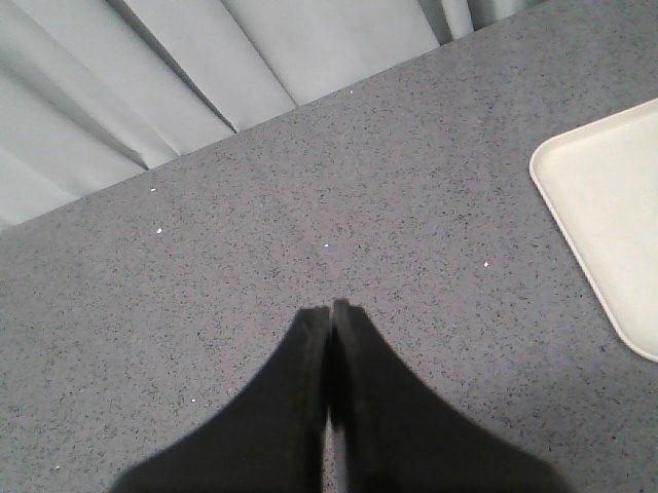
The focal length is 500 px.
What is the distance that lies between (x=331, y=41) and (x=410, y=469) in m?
0.583

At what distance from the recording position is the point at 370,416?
7.2 cm

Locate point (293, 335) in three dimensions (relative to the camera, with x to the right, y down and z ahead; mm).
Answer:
(-7, 23, 102)

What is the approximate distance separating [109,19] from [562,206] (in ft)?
1.554

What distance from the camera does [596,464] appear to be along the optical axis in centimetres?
32.9

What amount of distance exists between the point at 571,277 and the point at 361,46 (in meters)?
0.354

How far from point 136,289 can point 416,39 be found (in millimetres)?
438

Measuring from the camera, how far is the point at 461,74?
56.9 cm

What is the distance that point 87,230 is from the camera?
0.672 m

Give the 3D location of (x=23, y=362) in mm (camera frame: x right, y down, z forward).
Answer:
(-354, 160, 586)

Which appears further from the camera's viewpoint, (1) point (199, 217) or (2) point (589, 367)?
(1) point (199, 217)

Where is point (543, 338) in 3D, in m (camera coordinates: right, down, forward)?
(0.162, 0.087, 0.384)

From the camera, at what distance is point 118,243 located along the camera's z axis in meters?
0.634

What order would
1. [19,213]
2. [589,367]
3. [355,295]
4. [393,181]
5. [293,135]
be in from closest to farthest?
[589,367]
[355,295]
[393,181]
[293,135]
[19,213]

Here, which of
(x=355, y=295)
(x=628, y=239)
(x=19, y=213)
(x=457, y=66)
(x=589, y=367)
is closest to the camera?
(x=589, y=367)

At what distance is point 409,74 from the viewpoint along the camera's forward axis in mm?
601

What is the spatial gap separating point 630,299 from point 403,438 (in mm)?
374

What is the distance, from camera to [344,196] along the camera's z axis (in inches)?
21.16

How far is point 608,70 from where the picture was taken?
0.495 m

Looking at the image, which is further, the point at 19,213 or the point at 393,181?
the point at 19,213

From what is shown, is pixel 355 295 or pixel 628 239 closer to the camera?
pixel 628 239

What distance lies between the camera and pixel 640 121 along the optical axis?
1.468ft

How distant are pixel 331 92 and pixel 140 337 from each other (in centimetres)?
36.6
